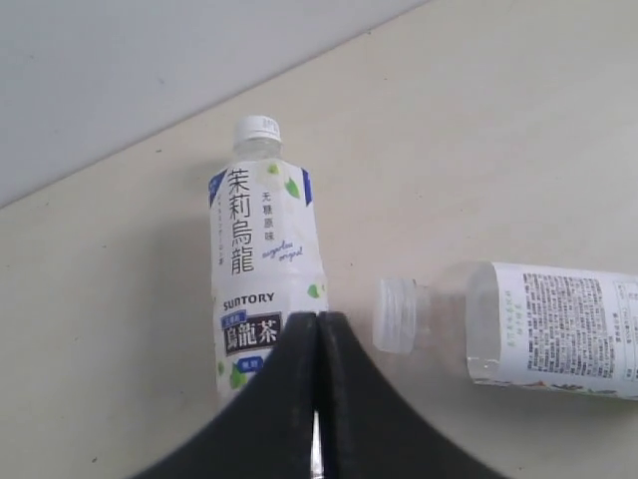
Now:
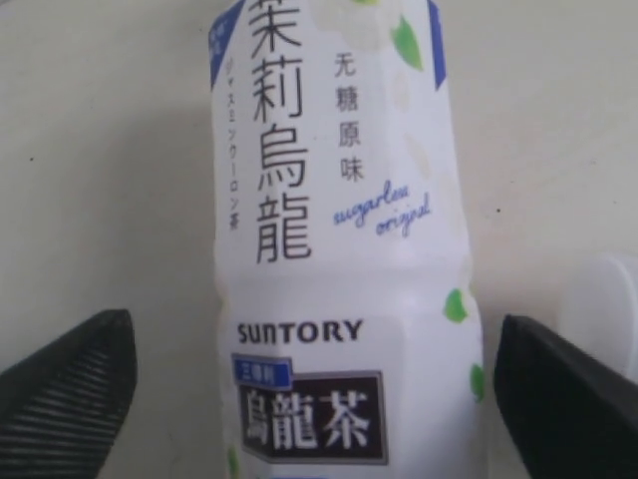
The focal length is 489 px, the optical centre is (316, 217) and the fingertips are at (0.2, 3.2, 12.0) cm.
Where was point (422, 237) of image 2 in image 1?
[298, 262]
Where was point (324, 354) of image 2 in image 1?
[259, 307]
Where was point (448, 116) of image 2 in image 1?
[313, 217]
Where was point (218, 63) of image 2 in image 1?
[213, 196]
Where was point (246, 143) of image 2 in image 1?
[226, 229]
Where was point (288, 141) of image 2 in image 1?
[244, 226]
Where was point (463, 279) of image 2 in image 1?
[317, 281]
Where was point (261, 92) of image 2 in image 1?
[233, 207]
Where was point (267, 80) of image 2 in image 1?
[235, 203]
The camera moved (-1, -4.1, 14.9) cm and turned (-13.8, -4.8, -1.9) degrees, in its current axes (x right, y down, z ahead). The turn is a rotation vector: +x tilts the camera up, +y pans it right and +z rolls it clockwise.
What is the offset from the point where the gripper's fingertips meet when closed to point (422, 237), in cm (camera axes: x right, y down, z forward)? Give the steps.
In image 1: (298, 262)
Lens distortion: small
Without the rotation = (298, 262) rotated by (13.8, 4.8, 1.9) degrees = (340, 144)
Shift in y = 144 - 237 = -93 px
Pixels from centre = 144 - 217 = -73 px
Depth = (focal length · move down - pixels from centre · move ahead) / shift = (489 · (-4.1) - (-73) · 14.9) / (-93) = (-2004.9 - (-1087.7)) / (-93) = -917.2 / (-93) = 9.9 cm
Right of the camera = (x - centre x) · depth / focal length = (422 - 316) · 9.9 / 489 = 2.1 cm
Down from the camera = (y - centre y) · depth / focal length = (237 - 217) · 9.9 / 489 = 0.4 cm
From the fingertips = (right, down, depth) - fingertips = (2.1, 0.4, 9.9) - (0.2, 3.2, 12.0) = (1.9, -2.8, -2.1) cm
Would closing now pinch that exact spot? no
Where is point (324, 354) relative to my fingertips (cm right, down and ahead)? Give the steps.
In image 1: (259, 307)
Lens distortion: small
Without the rotation = (259, 307) rotated by (13.8, 4.8, 1.9) degrees = (300, 187)
Shift in y = 187 - 354 = -167 px
Pixels from centre = 187 - 217 = -30 px
Depth = (focal length · move down - pixels from centre · move ahead) / shift = (489 · (-4.1) - (-30) · 14.9) / (-167) = (-2004.9 - (-447)) / (-167) = -1557.9 / (-167) = 9.3 cm
Right of the camera = (x - centre x) · depth / focal length = (324 - 316) · 9.3 / 489 = 0.2 cm
Down from the camera = (y - centre y) · depth / focal length = (354 - 217) · 9.3 / 489 = 2.6 cm
From the fingertips = (right, down, depth) - fingertips = (0.2, 2.6, 9.3) - (0.2, 3.2, 12.0) = (0.0, -0.6, -2.7) cm
Would closing now pinch that exact spot? maybe
